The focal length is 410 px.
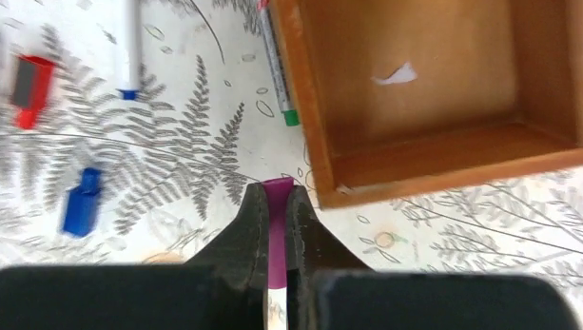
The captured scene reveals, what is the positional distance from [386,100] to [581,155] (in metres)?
0.07

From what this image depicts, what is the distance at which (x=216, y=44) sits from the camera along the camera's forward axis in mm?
179

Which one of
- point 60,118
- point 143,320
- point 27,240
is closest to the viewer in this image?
point 143,320

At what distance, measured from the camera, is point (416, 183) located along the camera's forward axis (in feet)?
0.46

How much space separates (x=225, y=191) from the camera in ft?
0.65

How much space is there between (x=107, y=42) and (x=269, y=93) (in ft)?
0.25

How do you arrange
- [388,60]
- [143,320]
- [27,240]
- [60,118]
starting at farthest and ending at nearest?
[27,240], [60,118], [388,60], [143,320]

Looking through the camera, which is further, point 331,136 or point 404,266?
point 404,266

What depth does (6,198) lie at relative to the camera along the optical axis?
0.691 feet

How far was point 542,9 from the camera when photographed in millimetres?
138

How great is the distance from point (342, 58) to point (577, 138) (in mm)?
88

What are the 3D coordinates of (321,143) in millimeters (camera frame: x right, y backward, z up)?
(10, -138, 7)

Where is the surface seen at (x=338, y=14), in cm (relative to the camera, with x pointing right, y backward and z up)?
(1.9, -16.7, 6.2)

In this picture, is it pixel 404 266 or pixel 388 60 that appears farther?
pixel 404 266

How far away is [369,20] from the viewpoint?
0.17 m

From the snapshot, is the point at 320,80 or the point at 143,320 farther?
the point at 320,80

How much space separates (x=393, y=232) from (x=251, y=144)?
0.259 feet

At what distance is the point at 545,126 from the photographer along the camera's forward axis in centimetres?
15.1

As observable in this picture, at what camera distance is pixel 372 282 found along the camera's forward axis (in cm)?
3.5

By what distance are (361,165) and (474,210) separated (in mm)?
66

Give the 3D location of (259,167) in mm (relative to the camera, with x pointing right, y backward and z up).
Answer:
(-15, -194, -1)

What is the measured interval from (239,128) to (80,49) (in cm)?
8.2

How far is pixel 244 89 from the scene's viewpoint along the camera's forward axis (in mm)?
184
